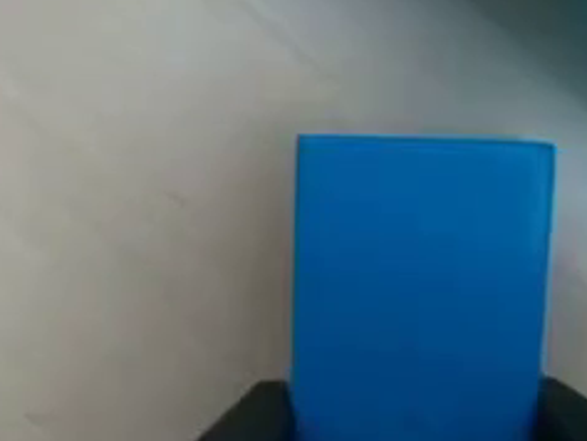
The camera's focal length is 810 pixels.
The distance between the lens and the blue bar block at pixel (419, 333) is 9 centimetres.
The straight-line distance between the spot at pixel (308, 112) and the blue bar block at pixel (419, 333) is 3 centimetres.
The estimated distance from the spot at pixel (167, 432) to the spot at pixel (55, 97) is 5 centimetres.
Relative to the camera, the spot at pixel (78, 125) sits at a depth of 11 centimetres.
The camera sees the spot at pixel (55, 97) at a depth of 11 centimetres.
